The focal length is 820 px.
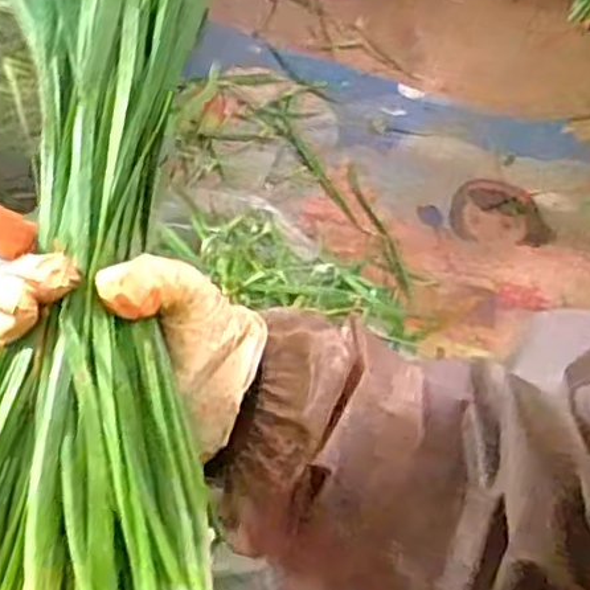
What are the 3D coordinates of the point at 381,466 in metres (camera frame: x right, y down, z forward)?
(0.033, 0.068, 0.350)

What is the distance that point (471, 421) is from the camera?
37.0cm

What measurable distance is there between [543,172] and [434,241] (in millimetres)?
251

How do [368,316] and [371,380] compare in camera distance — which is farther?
[368,316]

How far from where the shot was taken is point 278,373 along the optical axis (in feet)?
1.17

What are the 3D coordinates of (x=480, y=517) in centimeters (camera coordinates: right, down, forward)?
(7.3, 8.9, 35.8)

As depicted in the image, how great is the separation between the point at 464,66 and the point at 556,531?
144.3 cm

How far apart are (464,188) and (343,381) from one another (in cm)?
106.0

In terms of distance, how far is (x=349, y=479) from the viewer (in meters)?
0.35

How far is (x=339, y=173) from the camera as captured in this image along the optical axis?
1323mm

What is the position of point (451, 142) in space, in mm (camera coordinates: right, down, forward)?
(258, -258, 1410)

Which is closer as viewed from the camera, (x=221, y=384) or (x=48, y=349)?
(x=48, y=349)

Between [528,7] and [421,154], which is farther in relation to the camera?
[528,7]

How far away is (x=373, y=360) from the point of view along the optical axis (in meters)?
0.36

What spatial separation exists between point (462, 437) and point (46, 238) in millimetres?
192

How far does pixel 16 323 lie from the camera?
291 mm

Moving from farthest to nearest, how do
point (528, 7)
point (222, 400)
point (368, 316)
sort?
1. point (528, 7)
2. point (368, 316)
3. point (222, 400)

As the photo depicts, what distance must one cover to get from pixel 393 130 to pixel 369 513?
44.24 inches

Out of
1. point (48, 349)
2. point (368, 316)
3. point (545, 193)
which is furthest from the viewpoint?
point (545, 193)

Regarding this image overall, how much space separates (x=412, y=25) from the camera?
166.2 cm

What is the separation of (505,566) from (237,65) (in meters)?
1.22

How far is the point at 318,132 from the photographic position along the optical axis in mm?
1369

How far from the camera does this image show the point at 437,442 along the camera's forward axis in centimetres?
36.4
